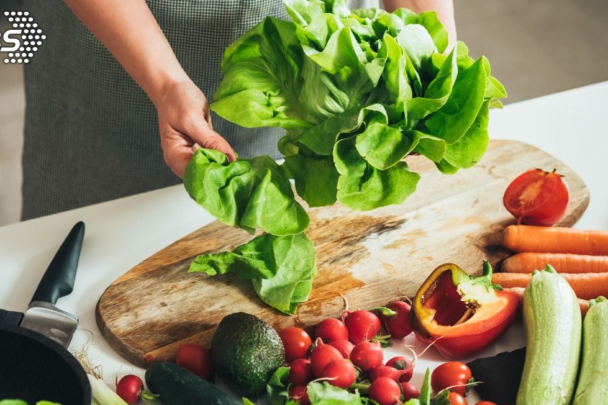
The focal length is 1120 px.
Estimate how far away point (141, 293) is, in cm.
120.8
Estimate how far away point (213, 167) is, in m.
1.144
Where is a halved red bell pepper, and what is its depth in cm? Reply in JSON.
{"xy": [461, 311], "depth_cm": 117.1}
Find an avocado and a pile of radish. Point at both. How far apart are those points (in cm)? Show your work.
Avocado: pixel (246, 353), depth ≈ 107.7 cm
Pile of radish: pixel (352, 355), depth ≈ 109.7 cm
Offset in the image plane ≈ 10.3 cm
Depth offset = 109.7 - 107.7 = 2.0 cm
Total distance = √(offset in the image plane² + depth offset²) = √(10.3² + 2.0²) = 10.5 cm
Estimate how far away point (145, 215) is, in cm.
133.7
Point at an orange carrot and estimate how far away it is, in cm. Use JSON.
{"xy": [592, 282], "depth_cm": 121.3}
